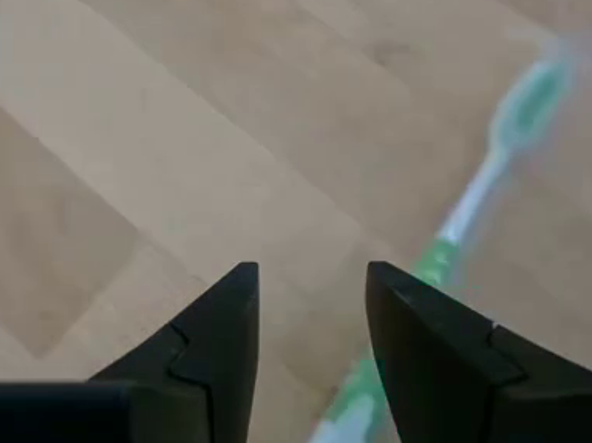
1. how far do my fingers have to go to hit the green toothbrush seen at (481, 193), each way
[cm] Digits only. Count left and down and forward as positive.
[-5.8, -0.1, +5.2]
